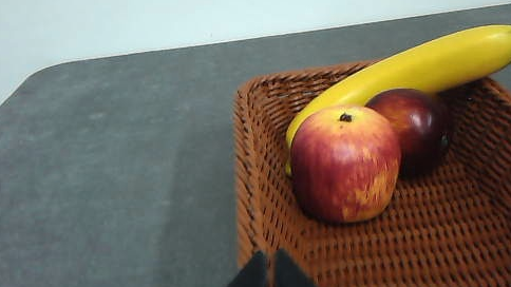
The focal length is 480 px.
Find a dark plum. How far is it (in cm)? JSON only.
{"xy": [415, 125], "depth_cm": 32.2}
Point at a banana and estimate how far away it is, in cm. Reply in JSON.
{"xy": [421, 67], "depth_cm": 35.6}
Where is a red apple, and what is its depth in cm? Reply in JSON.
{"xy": [345, 164], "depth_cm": 27.7}
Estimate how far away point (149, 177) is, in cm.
40.4
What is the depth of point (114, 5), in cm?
65.9
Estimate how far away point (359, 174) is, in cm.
27.8
